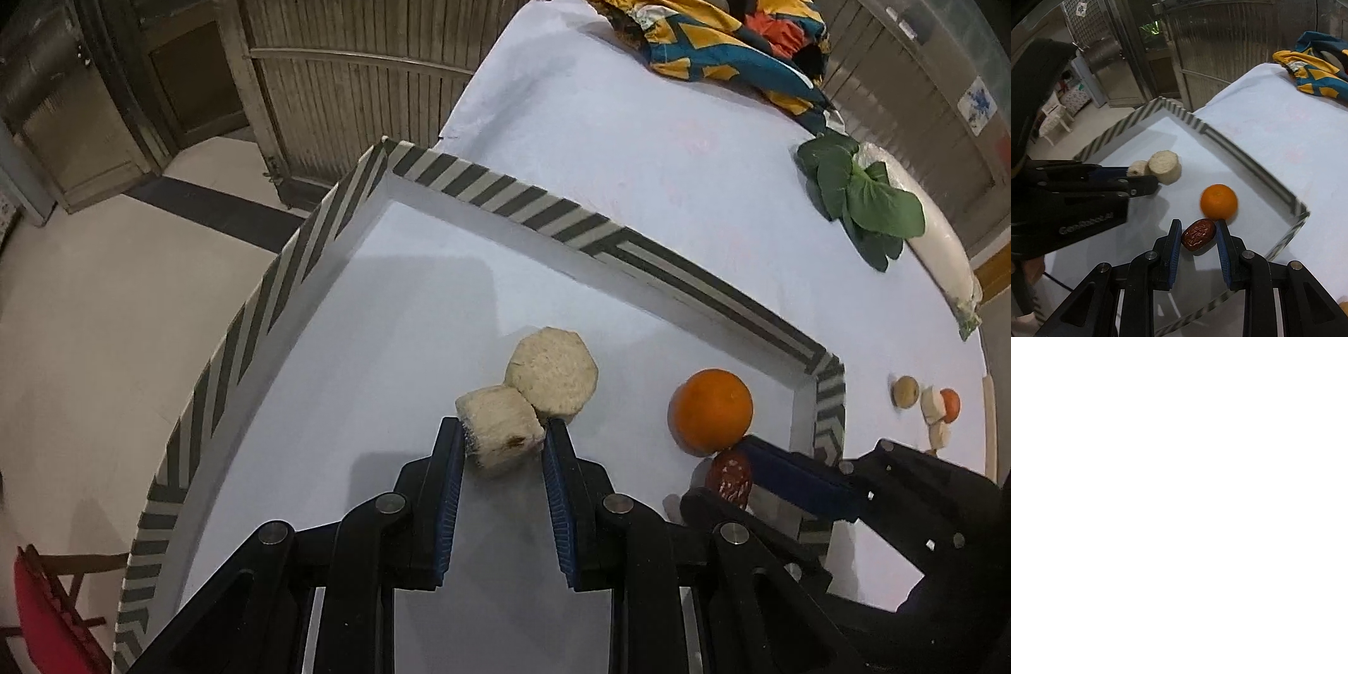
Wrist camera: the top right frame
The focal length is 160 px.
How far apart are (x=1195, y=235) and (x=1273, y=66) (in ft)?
1.391

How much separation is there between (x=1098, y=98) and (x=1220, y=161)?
2.685 meters

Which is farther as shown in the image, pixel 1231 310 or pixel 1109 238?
pixel 1109 238

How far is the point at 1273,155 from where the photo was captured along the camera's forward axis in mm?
156

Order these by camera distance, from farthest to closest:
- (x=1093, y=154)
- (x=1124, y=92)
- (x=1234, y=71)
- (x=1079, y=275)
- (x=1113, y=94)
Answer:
(x=1113, y=94)
(x=1124, y=92)
(x=1234, y=71)
(x=1093, y=154)
(x=1079, y=275)

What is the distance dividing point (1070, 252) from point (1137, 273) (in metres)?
0.162

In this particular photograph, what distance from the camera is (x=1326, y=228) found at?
0.312 feet

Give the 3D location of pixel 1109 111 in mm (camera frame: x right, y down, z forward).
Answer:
(-1031, -850, 2076)

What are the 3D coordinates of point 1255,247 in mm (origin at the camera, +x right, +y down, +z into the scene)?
(62, 64, 110)

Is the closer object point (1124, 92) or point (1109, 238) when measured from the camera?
point (1109, 238)

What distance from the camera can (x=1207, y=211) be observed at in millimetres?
121

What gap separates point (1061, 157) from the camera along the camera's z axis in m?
1.829

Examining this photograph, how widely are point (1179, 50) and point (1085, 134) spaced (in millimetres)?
1735

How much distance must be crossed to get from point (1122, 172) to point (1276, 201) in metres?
0.148

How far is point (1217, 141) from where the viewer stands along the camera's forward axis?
154mm

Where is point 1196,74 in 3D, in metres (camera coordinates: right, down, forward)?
(0.086, -0.555, 0.813)

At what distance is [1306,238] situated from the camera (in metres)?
0.098

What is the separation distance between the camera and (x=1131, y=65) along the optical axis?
4.531 ft

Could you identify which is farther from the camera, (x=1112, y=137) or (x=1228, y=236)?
(x=1112, y=137)

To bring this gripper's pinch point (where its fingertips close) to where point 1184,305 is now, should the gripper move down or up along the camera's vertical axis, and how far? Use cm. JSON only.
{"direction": "down", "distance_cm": 6.3}

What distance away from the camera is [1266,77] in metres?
0.264

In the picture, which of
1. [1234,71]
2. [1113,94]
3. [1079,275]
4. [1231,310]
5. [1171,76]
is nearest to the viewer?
[1231,310]

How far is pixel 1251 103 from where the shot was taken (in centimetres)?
21.5

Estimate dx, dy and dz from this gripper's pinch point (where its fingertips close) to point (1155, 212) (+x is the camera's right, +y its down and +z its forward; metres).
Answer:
(-0.038, -0.006, 0.028)

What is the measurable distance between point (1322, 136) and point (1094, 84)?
2.714 m

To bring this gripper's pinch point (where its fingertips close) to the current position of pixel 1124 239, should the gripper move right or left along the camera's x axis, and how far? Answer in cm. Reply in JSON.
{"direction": "left", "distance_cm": 7.0}

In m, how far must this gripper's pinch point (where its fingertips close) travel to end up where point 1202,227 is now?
0.013
